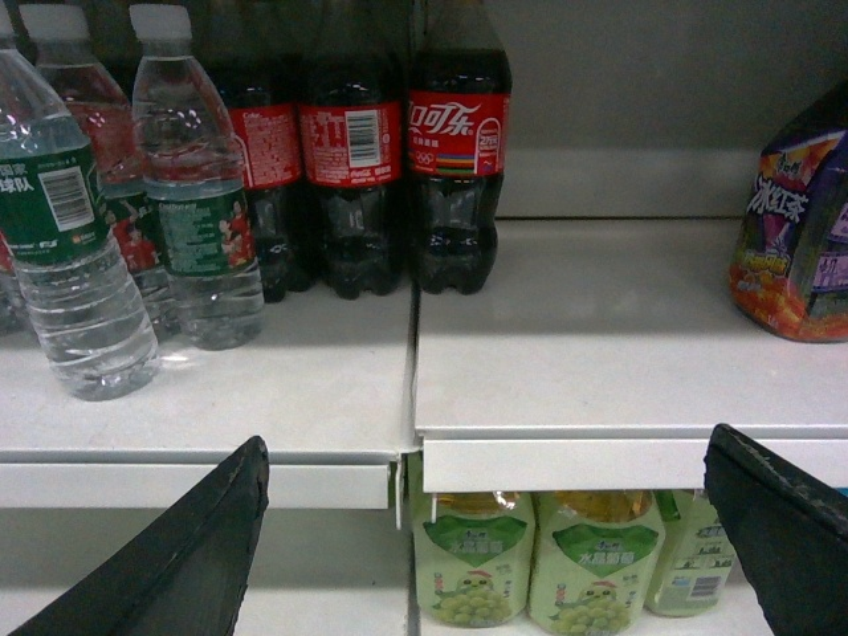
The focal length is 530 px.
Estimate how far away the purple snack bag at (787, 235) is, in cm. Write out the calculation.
Real span ≈ 15.6 cm
Edges: (787, 123), (787, 338)
Span in pixels = 338 - 123 = 215 px
Depth = focal length * real span / span in pixels = 530 * 15.6 / 215 = 38.5 cm
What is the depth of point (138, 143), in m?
0.328
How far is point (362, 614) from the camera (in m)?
0.476
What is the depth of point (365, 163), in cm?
39.4
